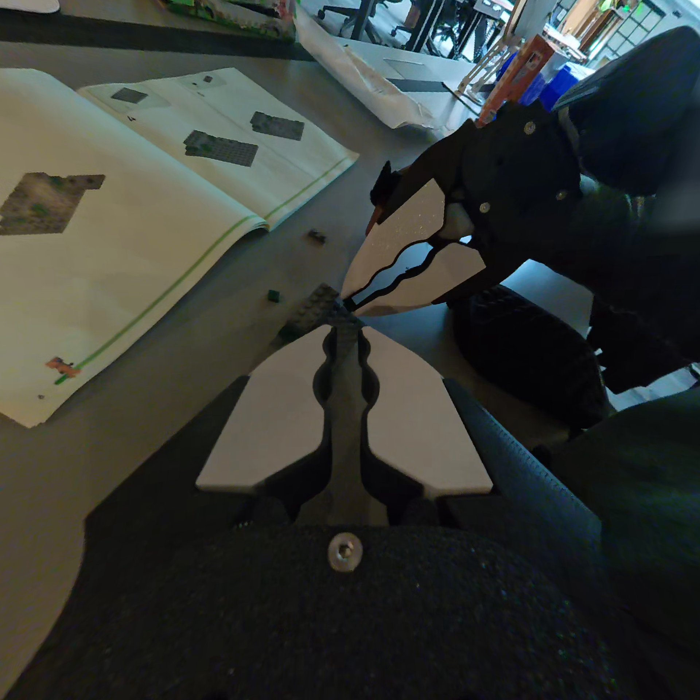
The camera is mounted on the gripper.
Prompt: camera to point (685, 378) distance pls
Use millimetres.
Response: Approximately 2225 millimetres.

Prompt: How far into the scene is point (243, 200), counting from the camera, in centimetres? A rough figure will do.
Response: Maybe 24 centimetres.

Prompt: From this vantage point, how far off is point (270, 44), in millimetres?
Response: Point (270, 44) sits about 425 millimetres away.

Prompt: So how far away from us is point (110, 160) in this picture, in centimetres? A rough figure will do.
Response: Around 19 centimetres.

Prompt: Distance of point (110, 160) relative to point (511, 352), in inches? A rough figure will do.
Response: About 13 inches apart.

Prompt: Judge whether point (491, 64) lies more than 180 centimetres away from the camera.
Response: no

